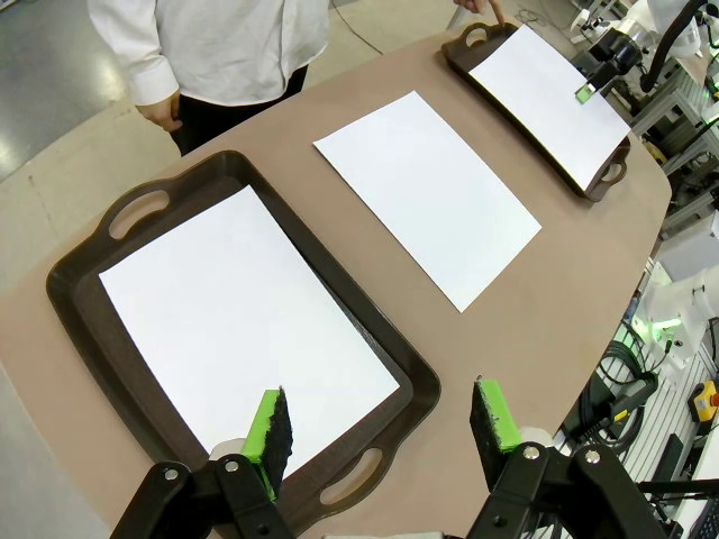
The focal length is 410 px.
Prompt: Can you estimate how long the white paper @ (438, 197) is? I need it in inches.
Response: 11.6 inches

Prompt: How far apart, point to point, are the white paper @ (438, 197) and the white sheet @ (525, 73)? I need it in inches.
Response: 13.8 inches

